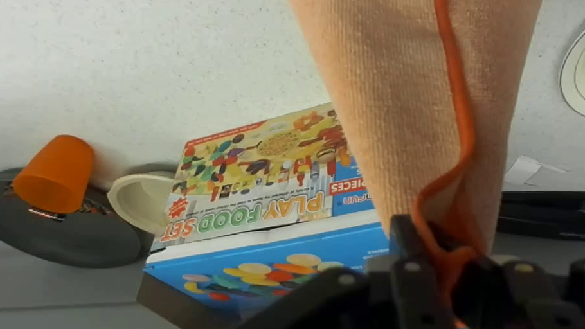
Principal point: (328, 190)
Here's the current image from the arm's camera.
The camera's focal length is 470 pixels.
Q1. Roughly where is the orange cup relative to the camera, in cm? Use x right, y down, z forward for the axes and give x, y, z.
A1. (-34.5, -0.6, 58.7)

